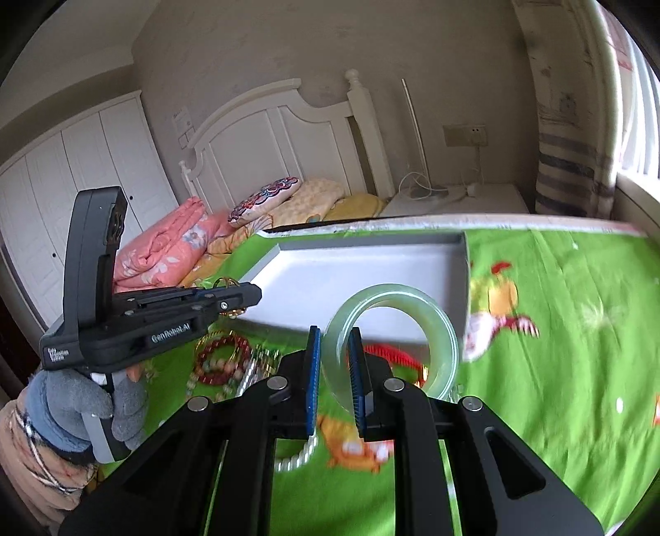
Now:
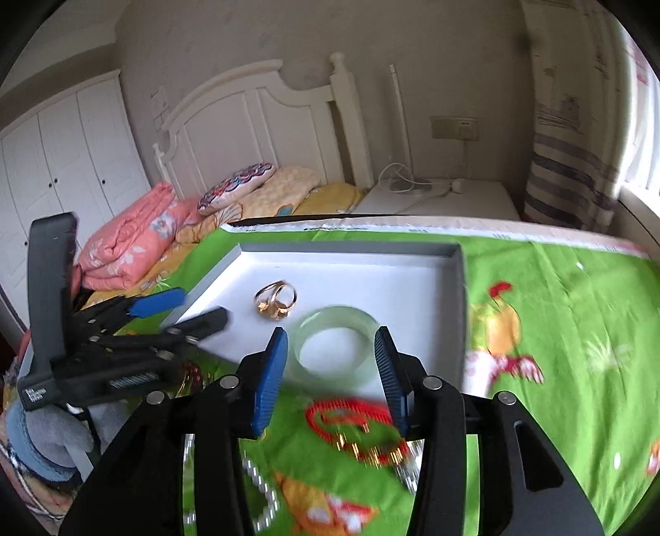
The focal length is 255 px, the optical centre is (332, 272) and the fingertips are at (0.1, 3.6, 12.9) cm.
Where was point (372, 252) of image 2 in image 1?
[393, 245]
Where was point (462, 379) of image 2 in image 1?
[467, 335]
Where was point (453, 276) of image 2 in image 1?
[461, 259]
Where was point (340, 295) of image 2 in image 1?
[368, 279]
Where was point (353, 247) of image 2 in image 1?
[377, 241]
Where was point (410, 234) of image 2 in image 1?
[425, 229]
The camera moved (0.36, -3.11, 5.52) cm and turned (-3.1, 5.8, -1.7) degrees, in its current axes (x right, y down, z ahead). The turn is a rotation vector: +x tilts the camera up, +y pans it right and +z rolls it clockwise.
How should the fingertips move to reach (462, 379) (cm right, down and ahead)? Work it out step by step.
In image 1: (467, 335)
Lens distortion: too large to triangulate
Depth by eye ≈ 12.8 cm
Right of the camera ≈ 7.7 cm
Down from the camera ≈ 6.4 cm
From the fingertips = (right, down, depth) - fingertips = (7.7, 6.4, 12.8) - (0.1, 3.6, 12.9) = (7.6, 2.8, -0.1) cm
Between the fingers? no
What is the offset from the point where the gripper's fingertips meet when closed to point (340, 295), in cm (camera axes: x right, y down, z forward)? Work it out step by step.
In image 1: (368, 279)
Lens distortion: small
With the camera's turn undone = (368, 279) rotated by (3.1, -5.8, 1.7) degrees = (342, 266)
Parallax in y = 266 - 295 = -29 px
Pixels from centre = 266 - 272 = -6 px
Depth = (focal length * move down - pixels from centre * move ahead) / parallax = (255 * (-3.11) - (-6) * 5.52) / (-29) = (-793.05 - (-33.12)) / (-29) = -759.93 / (-29) = 26.2 cm
Right of the camera = (x - centre x) * depth / focal length = (340 - 332) * 26.2 / 255 = 0.8 cm
Down from the camera = (y - centre y) * depth / focal length = (295 - 272) * 26.2 / 255 = 2.4 cm
From the fingertips = (right, down, depth) - fingertips = (0.8, 2.4, 26.2) - (0.1, 3.6, 12.9) = (0.7, -1.2, 13.3) cm
Between the fingers? no
